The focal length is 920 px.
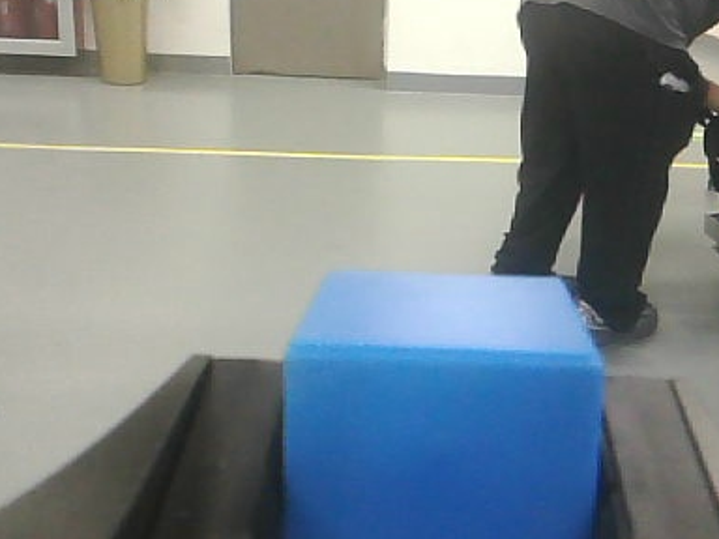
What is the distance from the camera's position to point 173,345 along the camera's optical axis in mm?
2242

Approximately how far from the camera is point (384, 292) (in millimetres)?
110

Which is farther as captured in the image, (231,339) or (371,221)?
(371,221)

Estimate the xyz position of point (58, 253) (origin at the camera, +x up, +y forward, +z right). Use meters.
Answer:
(0.048, 2.710, -0.851)

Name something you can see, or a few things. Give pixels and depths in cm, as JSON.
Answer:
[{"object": "blue block", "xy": [440, 461], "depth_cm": 9.7}]

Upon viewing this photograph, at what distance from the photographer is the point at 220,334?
7.542 ft

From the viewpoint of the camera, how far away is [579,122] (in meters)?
2.022

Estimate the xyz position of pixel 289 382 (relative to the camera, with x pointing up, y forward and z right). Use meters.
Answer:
(-0.012, 0.099, -0.007)

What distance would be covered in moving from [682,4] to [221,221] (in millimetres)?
1618

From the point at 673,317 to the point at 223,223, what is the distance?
1399 mm

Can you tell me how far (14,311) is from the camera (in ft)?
7.794

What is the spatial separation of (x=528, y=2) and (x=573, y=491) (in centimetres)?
203.2

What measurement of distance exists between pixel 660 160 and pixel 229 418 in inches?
80.41

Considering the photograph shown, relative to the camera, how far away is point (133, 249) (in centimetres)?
275.6

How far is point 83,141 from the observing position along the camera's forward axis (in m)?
3.736

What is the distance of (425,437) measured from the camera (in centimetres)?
9.7

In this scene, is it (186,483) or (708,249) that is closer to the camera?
(186,483)

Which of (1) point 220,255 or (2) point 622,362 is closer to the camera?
(2) point 622,362
